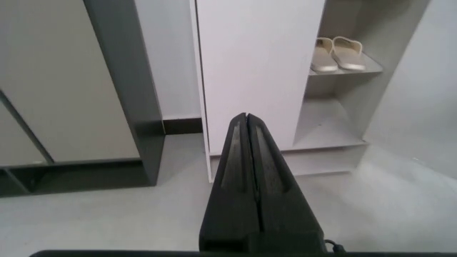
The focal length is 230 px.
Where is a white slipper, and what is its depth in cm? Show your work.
Position in the image: (346, 53)
Edge pixels: (332, 52), (361, 54)
Span in the image = √((361 - 332)² + (54 - 52)²) = 29 px
Actual span ≈ 7.7 cm
Depth = focal length × actual span / span in the image = 230 × 7.7 / 29 = 61.1 cm
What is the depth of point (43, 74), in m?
0.454
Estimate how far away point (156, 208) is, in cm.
65.9
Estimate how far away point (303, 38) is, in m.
0.451
